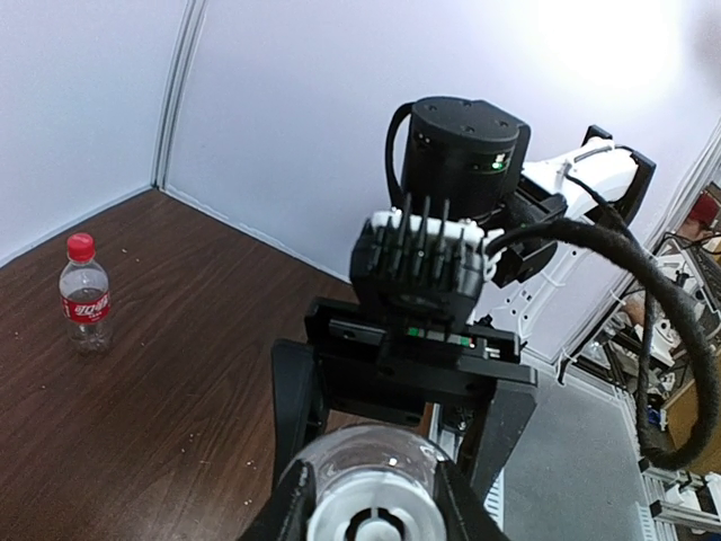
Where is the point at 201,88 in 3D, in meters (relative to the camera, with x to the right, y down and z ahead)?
(-0.356, -0.406, 0.672)

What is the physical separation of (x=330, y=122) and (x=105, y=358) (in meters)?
0.539

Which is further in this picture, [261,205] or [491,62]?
[261,205]

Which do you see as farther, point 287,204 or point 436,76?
point 287,204

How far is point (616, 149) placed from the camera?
1.152ft

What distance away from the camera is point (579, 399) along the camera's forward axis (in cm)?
70.8

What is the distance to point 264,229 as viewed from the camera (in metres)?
0.793

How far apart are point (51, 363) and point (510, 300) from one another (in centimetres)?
60.8

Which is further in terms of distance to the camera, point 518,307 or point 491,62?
point 491,62

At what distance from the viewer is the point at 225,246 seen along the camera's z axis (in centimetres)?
67.7

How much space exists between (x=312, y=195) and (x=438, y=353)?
62.4cm

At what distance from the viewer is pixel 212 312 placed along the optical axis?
1.750 feet

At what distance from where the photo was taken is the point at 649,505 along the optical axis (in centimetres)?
50.7

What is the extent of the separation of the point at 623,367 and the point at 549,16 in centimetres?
121.2

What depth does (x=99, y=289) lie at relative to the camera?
347 millimetres

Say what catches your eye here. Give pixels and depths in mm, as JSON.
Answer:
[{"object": "cap", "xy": [373, 520], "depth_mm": 73}]

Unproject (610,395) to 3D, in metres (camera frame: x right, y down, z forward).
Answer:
(0.581, 0.273, 0.767)

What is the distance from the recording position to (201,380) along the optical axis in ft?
1.431
